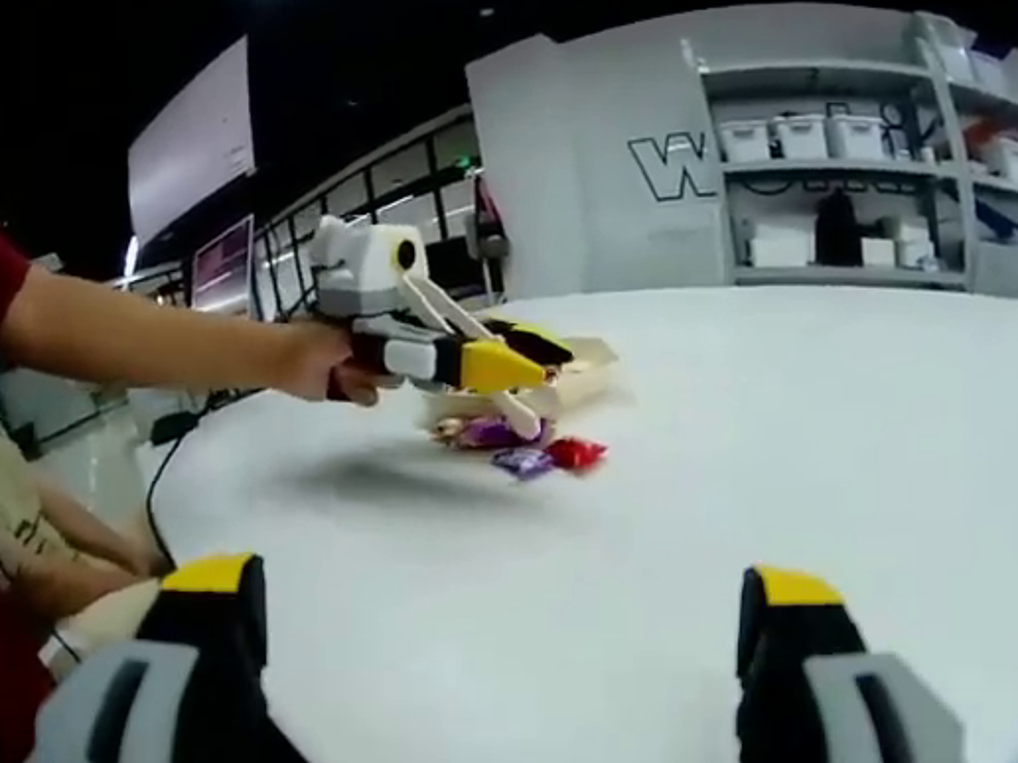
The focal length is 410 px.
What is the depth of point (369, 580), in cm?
19.3
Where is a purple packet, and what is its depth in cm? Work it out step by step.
Pixel: (523, 462)
Endpoints: (503, 467), (551, 459)
Size in pixels = √((551 - 503)² + (467 - 459)²) = 49 px
Physical size ≈ 3.4 cm
Distance = focal length × physical size / size in pixels = 410 × 3.4 / 49 = 28.4 cm
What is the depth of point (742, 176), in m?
1.764
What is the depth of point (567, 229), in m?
2.577
